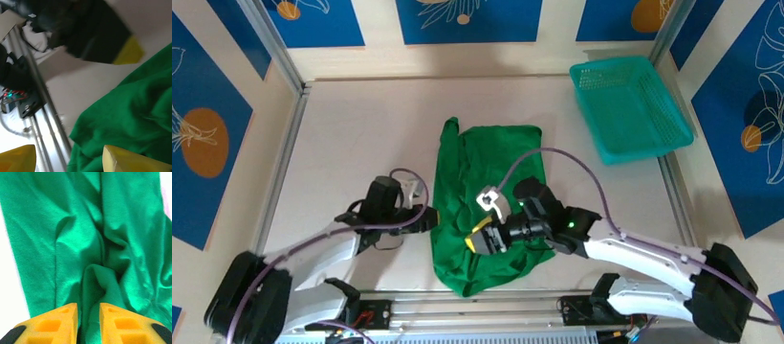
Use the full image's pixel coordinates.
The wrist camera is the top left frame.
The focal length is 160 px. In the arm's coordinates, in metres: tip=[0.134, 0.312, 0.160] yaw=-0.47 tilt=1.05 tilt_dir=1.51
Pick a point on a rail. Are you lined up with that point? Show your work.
Rail: at (44, 116)
Spot straight below the gripper: (134, 163)
Offset right in the picture: about -0.170 m
Offset up in the picture: about 0.099 m
Picture right, in the arm's axes = (cos(yaw), sin(yaw)) = (cos(-0.47), sin(-0.47)) = (0.892, -0.453)
Picture up, in the arm's axes = (-sin(yaw), cos(yaw)) = (0.453, 0.892)
Move = offset right * picture right + offset up * picture up = -0.170 * (0.892, -0.453) + 0.099 * (0.453, 0.892) = (-0.107, 0.165) m
Target = tip + move = (0.134, 0.312) + (-0.107, 0.165) = (0.027, 0.477) m
Distance to move = sqrt((-0.107)^2 + 0.165^2) = 0.197 m
Lined up (within 0.02 m)? 0.197 >= 0.02, so no
